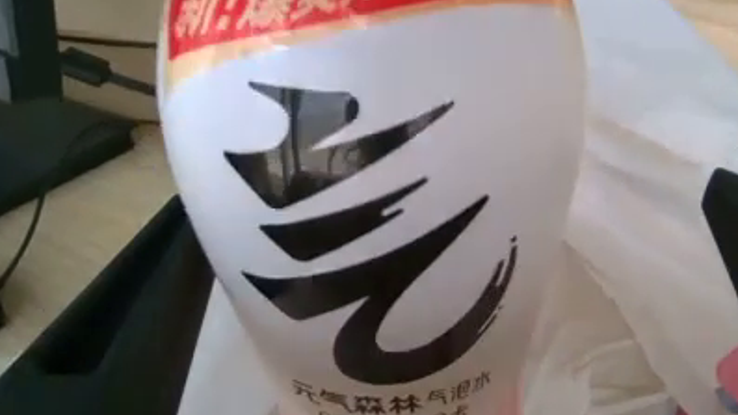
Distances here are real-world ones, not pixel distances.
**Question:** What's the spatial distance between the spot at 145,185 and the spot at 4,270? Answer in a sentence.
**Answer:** The Euclidean distance from the spot at 145,185 to the spot at 4,270 measures 3 inches.

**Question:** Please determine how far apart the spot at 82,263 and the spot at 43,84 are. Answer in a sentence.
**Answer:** In the real scene, the spot at 82,263 and the spot at 43,84 are separated by 4 inches, point to point.

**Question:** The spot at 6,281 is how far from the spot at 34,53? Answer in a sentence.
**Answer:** Measured in 3D, the distance from the spot at 34,53 to the spot at 6,281 is 5 inches.

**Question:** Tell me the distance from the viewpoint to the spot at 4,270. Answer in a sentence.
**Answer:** Looking through the camera, the spot at 4,270 is about 11 inches away.

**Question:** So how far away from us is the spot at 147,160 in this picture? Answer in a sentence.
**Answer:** The spot at 147,160 sits 14 inches from the camera.

